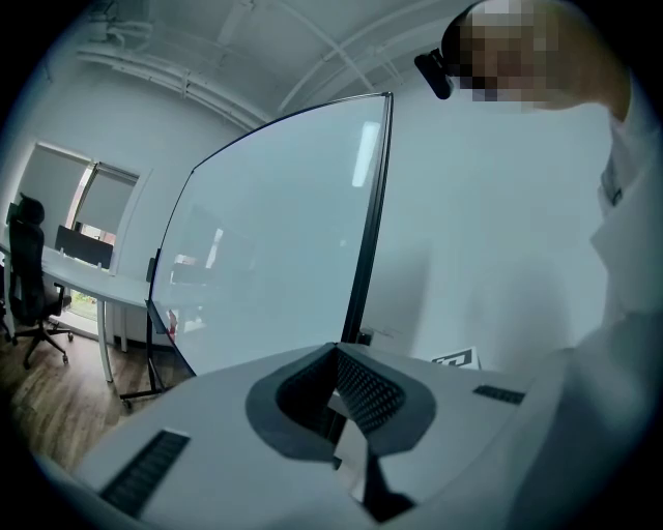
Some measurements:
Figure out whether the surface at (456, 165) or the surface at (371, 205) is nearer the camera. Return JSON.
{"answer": "surface at (371, 205)"}

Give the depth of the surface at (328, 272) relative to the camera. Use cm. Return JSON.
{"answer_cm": 23.6}

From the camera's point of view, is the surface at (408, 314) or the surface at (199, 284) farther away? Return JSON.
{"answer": "surface at (408, 314)"}

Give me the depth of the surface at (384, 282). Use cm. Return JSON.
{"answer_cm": 61.8}

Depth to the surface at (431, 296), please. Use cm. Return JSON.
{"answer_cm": 48.7}

